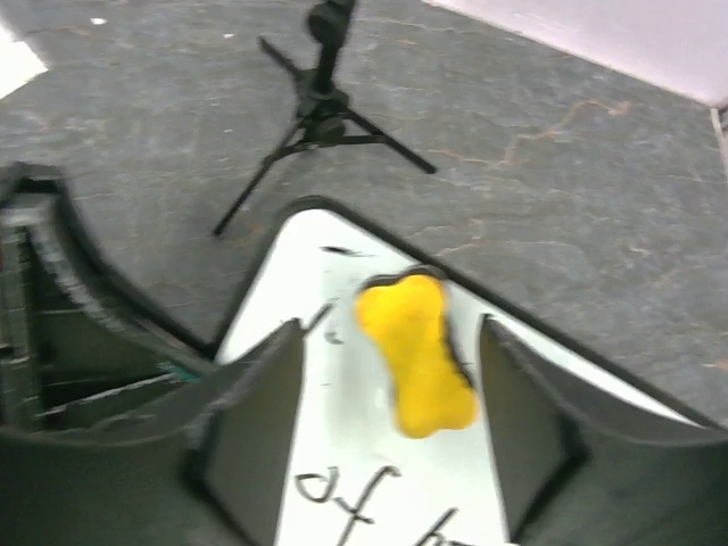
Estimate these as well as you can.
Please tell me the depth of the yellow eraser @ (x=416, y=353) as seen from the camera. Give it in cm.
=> Roughly 19.9 centimetres from the viewpoint.
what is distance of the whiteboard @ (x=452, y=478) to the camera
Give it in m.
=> It's 0.236 metres away.
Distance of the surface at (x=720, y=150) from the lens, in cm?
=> I'd estimate 53.4 centimetres.
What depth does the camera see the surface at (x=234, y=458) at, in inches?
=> 3.4 inches.
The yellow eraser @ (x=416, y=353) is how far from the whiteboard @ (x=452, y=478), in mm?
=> That's roughly 80 millimetres.
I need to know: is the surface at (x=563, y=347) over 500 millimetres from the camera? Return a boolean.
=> False
